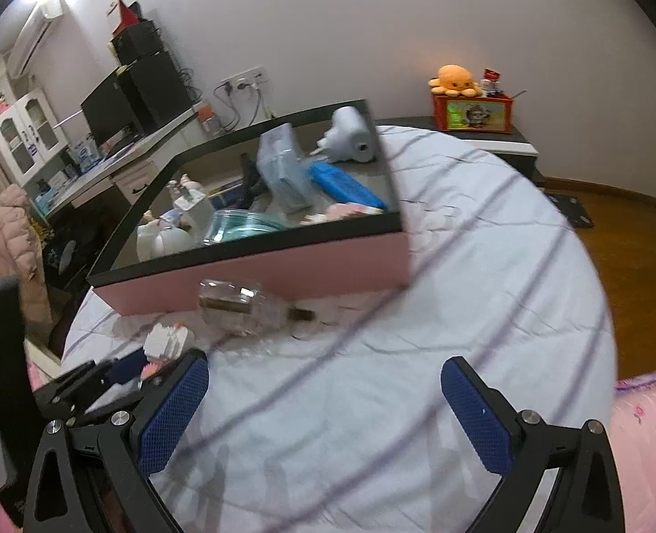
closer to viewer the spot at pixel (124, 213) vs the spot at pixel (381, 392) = spot at pixel (381, 392)
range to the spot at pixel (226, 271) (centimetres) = 16.8
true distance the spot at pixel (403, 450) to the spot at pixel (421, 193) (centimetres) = 19.9
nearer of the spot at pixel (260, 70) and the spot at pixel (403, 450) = spot at pixel (403, 450)
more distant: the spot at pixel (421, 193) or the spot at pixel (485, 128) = spot at pixel (485, 128)
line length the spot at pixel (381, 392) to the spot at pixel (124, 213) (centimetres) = 267.6
